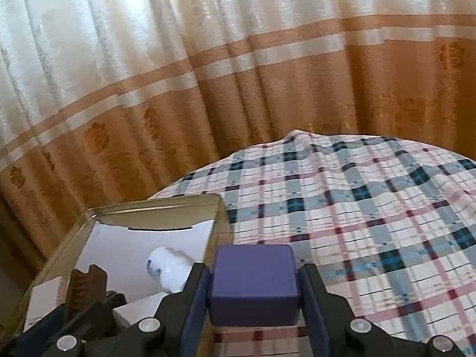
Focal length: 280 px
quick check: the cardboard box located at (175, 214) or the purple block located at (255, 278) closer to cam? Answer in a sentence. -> In the depth comparison of the cardboard box located at (175, 214) and the purple block located at (255, 278), the closer one is the purple block.
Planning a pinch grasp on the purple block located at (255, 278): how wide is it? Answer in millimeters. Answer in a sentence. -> The span of the purple block located at (255, 278) from edge to edge is 35 millimetres.
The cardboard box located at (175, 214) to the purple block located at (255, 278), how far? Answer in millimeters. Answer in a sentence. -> The straight-line distance between the cardboard box located at (175, 214) and the purple block located at (255, 278) is 229 millimetres.
